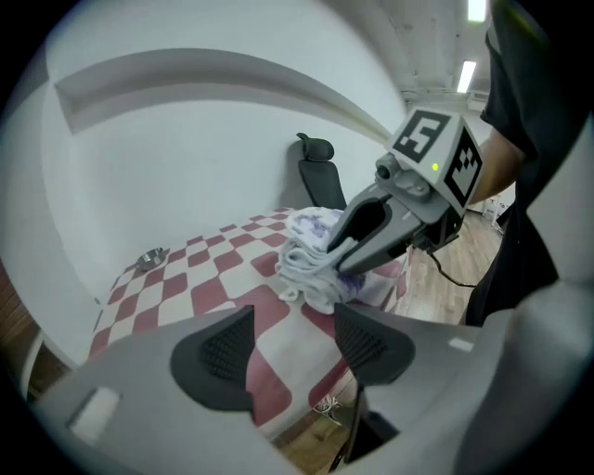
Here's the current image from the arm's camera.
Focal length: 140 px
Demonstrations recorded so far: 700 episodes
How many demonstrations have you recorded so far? I have recorded 700 episodes so far.
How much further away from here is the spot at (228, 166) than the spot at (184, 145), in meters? 0.153
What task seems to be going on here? Handling or folding a cloth
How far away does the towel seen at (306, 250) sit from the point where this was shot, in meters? 0.189
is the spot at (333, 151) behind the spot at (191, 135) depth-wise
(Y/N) Y
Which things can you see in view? I can see a checkered tablecloth, a bunched white cloth with purple markings, a second gripper with black-and-white markers, a dark chair, a small metallic object and part of a person.
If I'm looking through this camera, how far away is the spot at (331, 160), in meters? 1.041
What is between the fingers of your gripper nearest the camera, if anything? Nothing; the fingers nearest the camera are open and empty.
